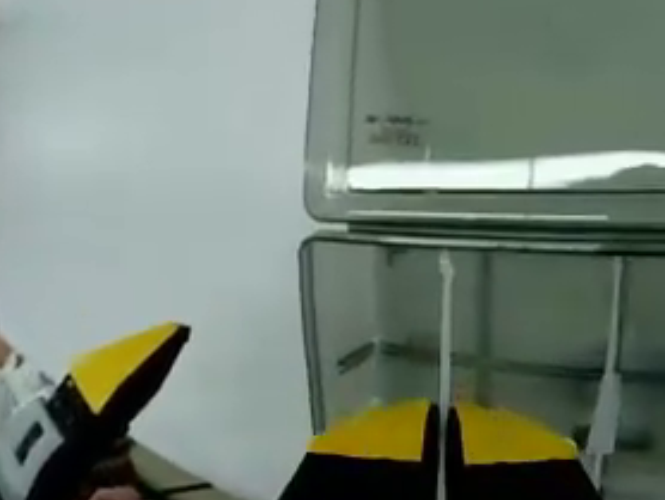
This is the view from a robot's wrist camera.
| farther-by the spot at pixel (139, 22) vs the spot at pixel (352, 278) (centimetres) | 10 |
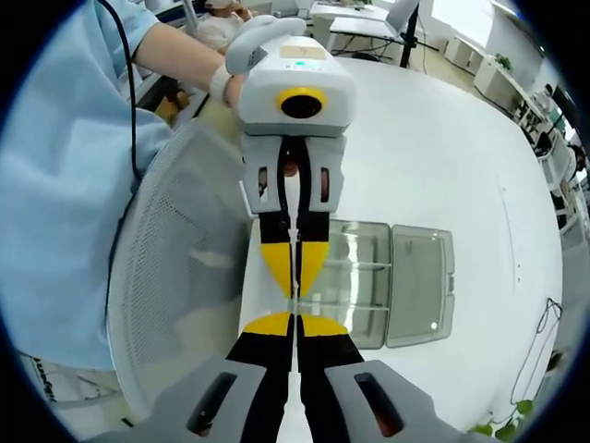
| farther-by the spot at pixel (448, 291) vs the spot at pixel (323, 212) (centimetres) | 7 |
